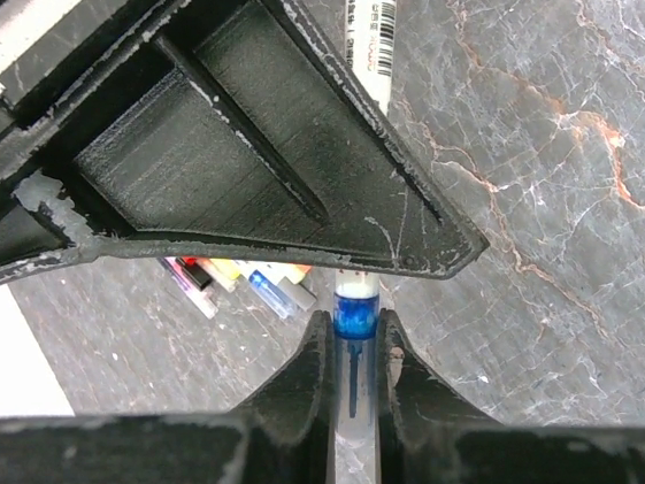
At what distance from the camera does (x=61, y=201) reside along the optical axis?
0.331 feet

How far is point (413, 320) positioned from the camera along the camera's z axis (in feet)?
1.064

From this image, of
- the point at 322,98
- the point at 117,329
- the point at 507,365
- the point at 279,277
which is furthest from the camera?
the point at 117,329

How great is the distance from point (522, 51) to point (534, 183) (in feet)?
0.221

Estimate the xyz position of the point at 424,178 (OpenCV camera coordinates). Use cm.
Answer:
(2.3, -1.4, 10.9)

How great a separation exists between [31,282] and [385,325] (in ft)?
1.913

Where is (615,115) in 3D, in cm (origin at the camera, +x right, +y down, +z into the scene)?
(14.1, -6.1, 22.8)

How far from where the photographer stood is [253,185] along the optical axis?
0.109m

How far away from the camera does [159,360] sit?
1.638ft

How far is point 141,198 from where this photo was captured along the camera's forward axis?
10.9 cm

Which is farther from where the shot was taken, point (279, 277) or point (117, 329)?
point (117, 329)

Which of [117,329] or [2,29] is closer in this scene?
[2,29]

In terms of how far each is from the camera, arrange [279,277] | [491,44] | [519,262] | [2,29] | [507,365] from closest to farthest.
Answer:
[2,29], [491,44], [519,262], [507,365], [279,277]

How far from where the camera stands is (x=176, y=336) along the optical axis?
1.547 ft

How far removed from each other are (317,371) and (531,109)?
8.27 inches

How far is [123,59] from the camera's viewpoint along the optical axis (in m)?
0.089

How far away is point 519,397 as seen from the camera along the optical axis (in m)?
0.297

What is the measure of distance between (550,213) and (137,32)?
229mm

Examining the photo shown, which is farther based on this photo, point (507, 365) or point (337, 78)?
point (507, 365)

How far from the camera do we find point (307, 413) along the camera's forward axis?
0.246ft

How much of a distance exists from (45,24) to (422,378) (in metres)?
0.087

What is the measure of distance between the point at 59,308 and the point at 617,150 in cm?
57.0

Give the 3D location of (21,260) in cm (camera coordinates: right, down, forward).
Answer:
(-5.9, 0.4, 10.2)
